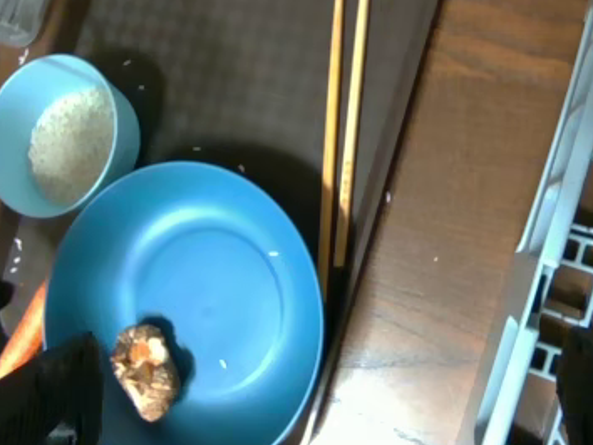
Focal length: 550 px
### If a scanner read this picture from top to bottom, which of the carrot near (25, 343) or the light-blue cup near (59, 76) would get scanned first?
The light-blue cup

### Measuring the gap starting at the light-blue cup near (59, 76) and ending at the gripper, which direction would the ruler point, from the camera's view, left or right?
Right

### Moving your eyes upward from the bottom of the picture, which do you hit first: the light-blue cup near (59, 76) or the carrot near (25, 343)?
The carrot

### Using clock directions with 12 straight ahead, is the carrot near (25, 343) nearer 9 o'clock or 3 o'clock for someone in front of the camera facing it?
3 o'clock

